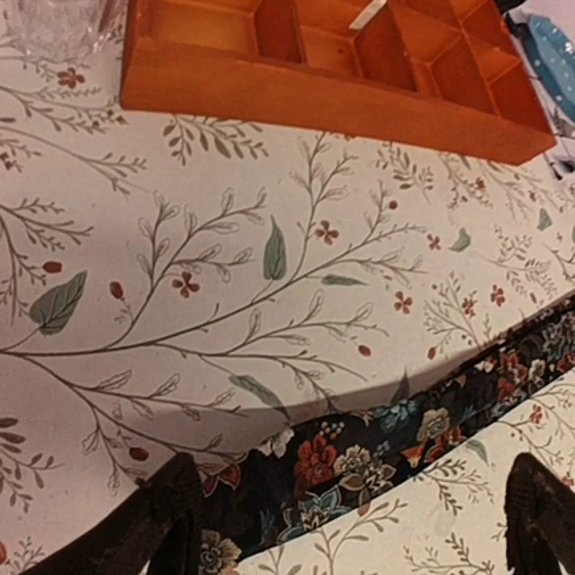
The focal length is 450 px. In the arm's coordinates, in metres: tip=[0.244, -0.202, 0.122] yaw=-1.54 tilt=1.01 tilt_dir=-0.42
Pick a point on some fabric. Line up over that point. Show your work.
Fabric: pixel (340, 458)
Where the gripper would land: (235, 460)
Offset right in the image ≈ 0.061 m
Offset up in the image ≈ 0.001 m
Image right, in the arm's axes = (cos(yaw), sin(yaw)) = (cos(-1.54), sin(-1.54)) = (0.031, -1.000)
Image up, in the arm's axes = (-sin(yaw), cos(yaw)) = (1.000, 0.031)
Move = offset right × image right + offset up × image up = 0.061 × (0.031, -1.000) + 0.001 × (1.000, 0.031) = (0.003, -0.061) m
Target = tip + move = (0.244, -0.202) + (0.003, -0.061) = (0.247, -0.263) m
Distance to move = √(0.003² + (-0.061)²) = 0.061 m
Lined up before moving (within 0.02 m)? 0.061 ≥ 0.02, so no
